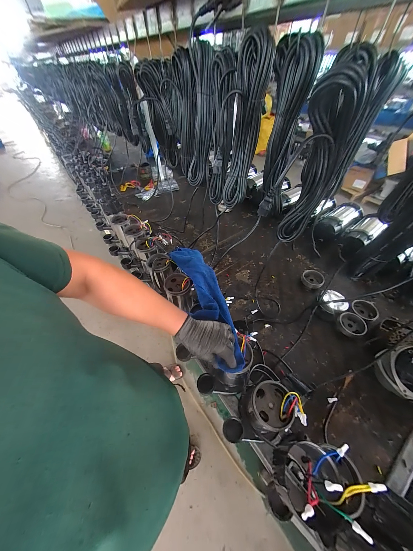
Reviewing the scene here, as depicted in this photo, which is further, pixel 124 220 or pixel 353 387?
pixel 124 220

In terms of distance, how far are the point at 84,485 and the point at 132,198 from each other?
1494 millimetres

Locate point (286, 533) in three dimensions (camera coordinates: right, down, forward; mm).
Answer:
(387, 1246, 884)

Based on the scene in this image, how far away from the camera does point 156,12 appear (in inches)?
22.98

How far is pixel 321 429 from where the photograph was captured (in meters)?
0.509

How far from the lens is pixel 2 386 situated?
147 mm

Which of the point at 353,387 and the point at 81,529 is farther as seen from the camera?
the point at 353,387

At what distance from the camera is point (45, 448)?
6.35 inches

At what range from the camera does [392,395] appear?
556 mm

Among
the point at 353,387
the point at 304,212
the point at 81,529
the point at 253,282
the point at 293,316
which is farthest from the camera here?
the point at 253,282

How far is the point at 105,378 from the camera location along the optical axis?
0.773 feet

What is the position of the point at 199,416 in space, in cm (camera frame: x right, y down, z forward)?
(-4.6, 89.5, 116.2)

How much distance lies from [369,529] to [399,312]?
2.216ft

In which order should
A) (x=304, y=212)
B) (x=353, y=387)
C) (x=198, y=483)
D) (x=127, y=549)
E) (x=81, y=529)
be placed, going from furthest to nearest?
(x=198, y=483)
(x=353, y=387)
(x=304, y=212)
(x=127, y=549)
(x=81, y=529)

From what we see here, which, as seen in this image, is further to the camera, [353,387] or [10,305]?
[353,387]

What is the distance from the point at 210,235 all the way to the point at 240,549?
1.525 metres

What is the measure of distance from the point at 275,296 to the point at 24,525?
80.1cm

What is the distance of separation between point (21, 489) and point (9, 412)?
5.8cm

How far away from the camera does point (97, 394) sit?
218mm

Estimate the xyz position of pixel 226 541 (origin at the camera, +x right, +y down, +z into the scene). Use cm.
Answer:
(9.7, 126.1, 86.9)

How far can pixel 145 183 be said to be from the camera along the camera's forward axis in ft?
5.091

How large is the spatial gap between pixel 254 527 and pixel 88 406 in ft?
4.363

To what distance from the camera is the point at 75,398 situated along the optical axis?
0.195 meters
